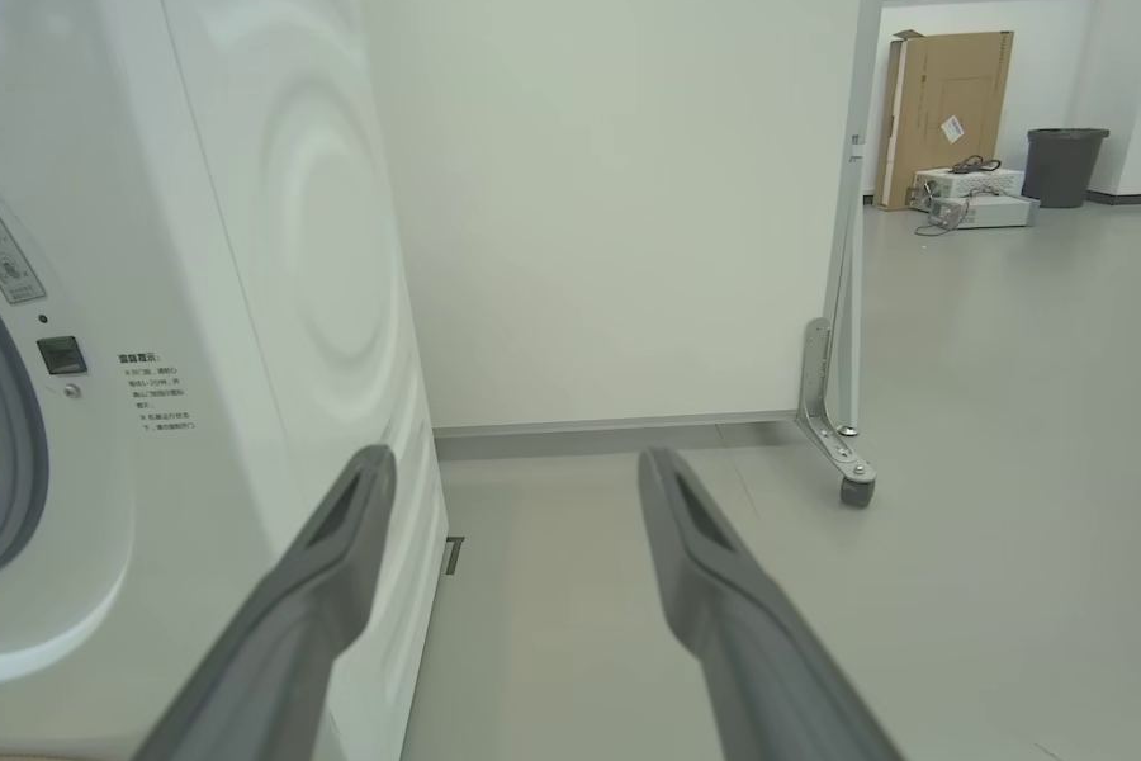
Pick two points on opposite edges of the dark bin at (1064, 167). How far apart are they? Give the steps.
Actual span ~ 27.7 cm
Endpoints: (1027, 163), (1092, 170)
Span in the image = sqrt((1092 - 1027)**2 + (170 - 163)**2) = 65 px
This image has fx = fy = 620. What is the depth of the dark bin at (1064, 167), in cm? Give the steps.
Distance from the camera = focal length * actual span / span in the image = 620 * 27.7 / 65 = 264.2 cm
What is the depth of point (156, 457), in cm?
35.0
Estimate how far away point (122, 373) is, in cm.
32.8
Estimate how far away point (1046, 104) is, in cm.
274.6
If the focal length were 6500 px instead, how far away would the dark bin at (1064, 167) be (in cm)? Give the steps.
Distance from the camera = focal length * actual span / span in the image = 6500 * 27.7 / 65 = 2770.0 cm
